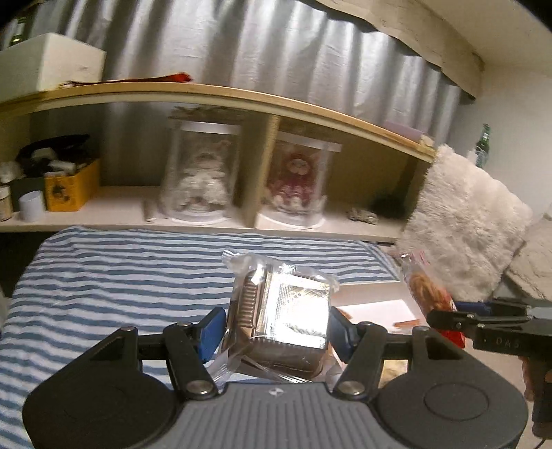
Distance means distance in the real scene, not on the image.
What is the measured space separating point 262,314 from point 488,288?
70.8 cm

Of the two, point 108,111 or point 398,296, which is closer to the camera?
point 398,296

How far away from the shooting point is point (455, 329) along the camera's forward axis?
6.67 inches

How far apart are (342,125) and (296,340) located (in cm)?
49.1

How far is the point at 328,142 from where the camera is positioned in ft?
1.73

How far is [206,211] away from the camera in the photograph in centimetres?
54.7

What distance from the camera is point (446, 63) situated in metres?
0.68

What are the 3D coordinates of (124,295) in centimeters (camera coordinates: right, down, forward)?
(-22.1, 6.4, 32.8)

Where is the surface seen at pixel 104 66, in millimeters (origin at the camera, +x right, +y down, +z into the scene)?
(-491, -534, 470)

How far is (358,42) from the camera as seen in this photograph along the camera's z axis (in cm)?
62.5

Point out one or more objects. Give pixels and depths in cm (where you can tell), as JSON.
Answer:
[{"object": "striped bedcover", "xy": [120, 276], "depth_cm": 35.4}, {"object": "fluffy white cushion", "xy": [462, 221], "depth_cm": 51.4}, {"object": "clear-wrapped gold pastry", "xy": [281, 311]}]

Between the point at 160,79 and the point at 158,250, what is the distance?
1.024 ft

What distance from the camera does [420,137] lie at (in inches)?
22.88

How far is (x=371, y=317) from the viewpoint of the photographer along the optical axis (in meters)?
0.43

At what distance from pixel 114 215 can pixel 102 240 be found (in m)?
0.11

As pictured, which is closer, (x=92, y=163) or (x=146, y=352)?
(x=146, y=352)

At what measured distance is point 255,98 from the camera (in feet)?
1.34
